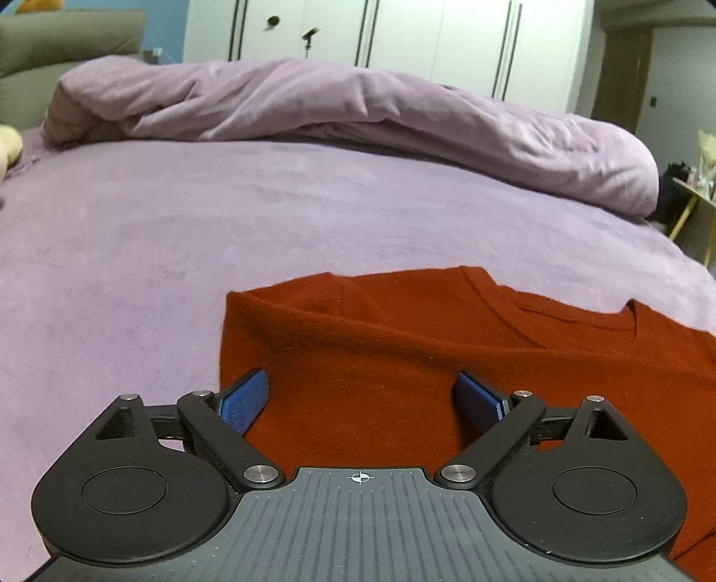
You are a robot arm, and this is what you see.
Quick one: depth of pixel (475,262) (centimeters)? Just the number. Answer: 27.0
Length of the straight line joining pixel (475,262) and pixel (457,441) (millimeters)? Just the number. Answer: 176
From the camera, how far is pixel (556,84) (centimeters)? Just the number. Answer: 142.7
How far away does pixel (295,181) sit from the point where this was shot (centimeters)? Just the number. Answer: 38.8
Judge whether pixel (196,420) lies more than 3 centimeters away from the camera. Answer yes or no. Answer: yes
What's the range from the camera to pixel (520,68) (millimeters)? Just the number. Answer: 1434
